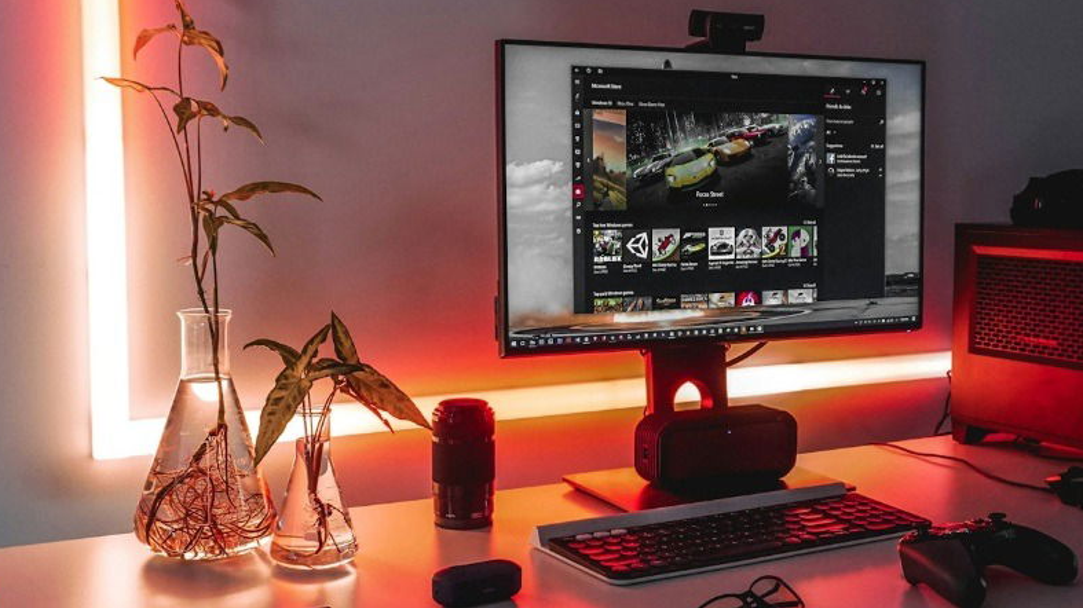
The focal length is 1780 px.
distance from camera to the glass erlenmeyer flask seen at column 204, row 458, in meters?
Answer: 1.76 m.
Estimate the distance from the camera to the computer monitor. Measure in meters.
Answer: 2.02 m.
Of the two, the surface at column 420, row 328 and the red backlit keyboard, which one is farther back?
Answer: The surface at column 420, row 328.
How far from the camera would you say the monitor stand seen at column 657, row 495 is, in meters?
Answer: 1.96 m.
Please tell me the depth of the surface at column 341, row 191 as seen from the camera. Measure in meters.
Answer: 2.04 m.
The surface at column 33, row 253 and the computer monitor seen at column 703, row 197: distance, in meters?
Answer: 0.73 m.
Camera-to-surface at column 33, row 253 range, in meters?
Answer: 1.89 m.
